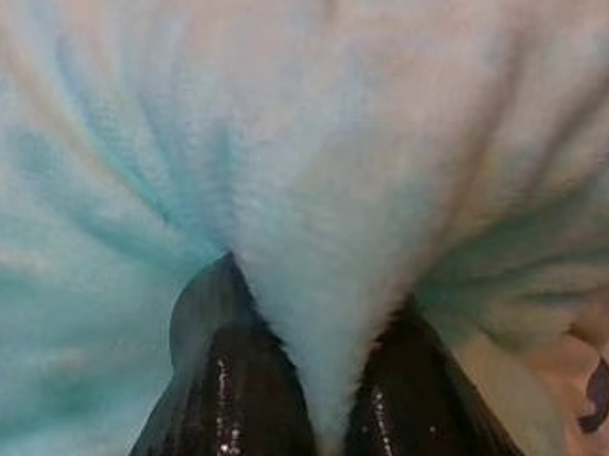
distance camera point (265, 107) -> approx. 8.7 centimeters
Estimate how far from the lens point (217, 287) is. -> approx. 7.8 centimeters
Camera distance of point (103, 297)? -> approx. 10.5 centimeters
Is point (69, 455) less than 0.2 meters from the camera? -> yes
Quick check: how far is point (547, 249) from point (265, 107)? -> approx. 5.2 centimeters
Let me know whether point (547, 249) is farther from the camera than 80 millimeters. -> yes
